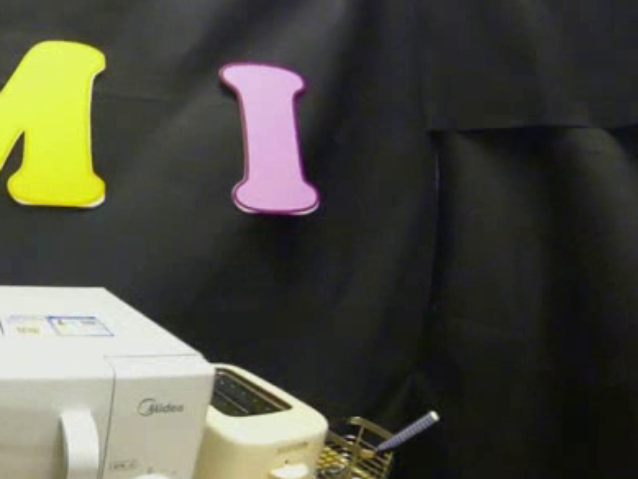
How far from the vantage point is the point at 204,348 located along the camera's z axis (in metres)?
0.798

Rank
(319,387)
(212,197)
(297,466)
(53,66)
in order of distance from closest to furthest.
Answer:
(297,466)
(53,66)
(212,197)
(319,387)

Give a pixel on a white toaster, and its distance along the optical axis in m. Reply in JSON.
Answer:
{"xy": [250, 463], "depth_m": 0.407}

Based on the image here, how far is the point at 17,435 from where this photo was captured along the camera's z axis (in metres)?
0.252

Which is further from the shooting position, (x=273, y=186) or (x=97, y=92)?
(x=273, y=186)

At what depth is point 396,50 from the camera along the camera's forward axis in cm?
106.4

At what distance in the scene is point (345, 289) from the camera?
95.1 centimetres

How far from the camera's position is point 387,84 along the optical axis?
3.387ft

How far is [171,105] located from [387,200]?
1.475ft

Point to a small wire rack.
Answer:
(356, 466)

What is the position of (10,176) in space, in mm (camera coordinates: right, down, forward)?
(-410, -106, 617)

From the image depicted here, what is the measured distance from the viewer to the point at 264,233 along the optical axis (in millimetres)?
859

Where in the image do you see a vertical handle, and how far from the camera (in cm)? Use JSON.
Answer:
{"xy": [79, 474], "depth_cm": 25.1}

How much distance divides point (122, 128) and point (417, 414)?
2.770 ft

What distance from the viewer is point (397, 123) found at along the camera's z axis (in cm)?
103.8

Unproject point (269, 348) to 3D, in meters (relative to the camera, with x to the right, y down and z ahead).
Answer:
(-0.078, 0.206, 0.879)

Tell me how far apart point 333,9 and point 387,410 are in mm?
880

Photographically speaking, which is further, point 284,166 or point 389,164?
point 389,164

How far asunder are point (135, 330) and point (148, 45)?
1.869 feet

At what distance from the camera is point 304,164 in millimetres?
907
